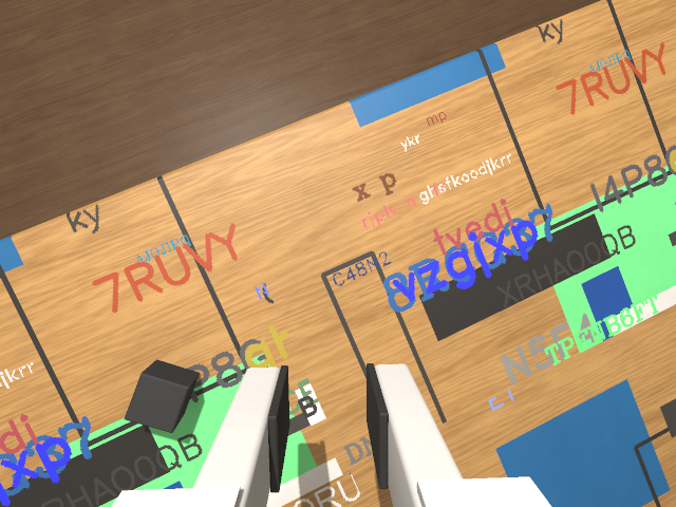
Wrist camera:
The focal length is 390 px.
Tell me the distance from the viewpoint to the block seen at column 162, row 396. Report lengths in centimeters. The block seen at column 162, row 396 has a depth from the camera of 20 cm.
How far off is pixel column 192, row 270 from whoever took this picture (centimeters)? The distance between the lens and pixel column 192, row 270 is 22 cm.
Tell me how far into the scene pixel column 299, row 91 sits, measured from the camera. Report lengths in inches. In camera coordinates, pixel column 299, row 91 has a depth of 34 in.
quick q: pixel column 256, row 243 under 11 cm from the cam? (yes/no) No.
